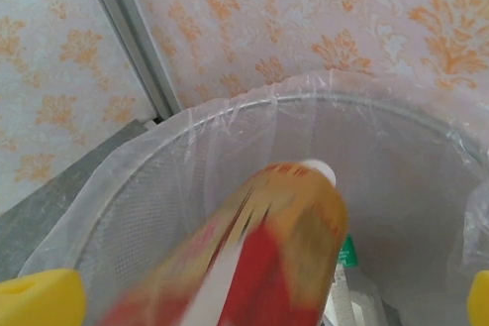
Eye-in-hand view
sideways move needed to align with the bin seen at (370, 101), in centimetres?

5.9 cm right

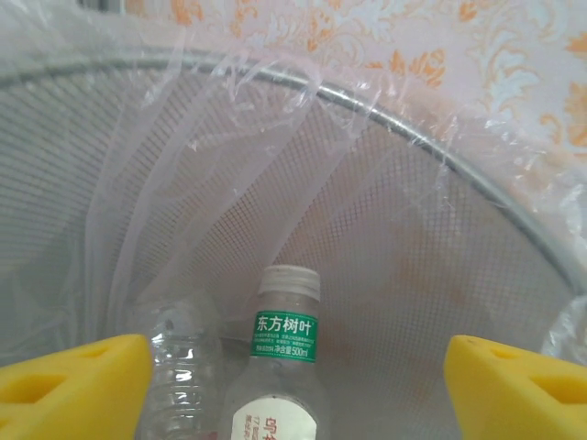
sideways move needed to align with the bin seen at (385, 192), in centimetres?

4.4 cm right

